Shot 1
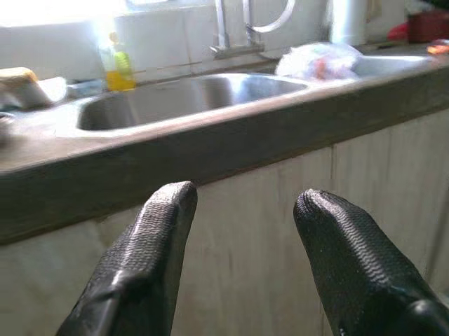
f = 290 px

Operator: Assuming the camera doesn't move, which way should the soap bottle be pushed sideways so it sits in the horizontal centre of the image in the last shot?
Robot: Right
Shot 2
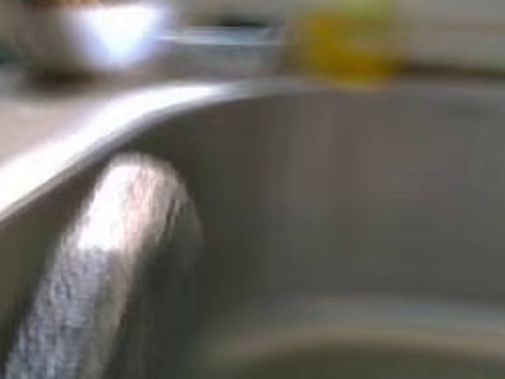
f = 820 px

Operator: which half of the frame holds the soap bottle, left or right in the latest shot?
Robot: Right
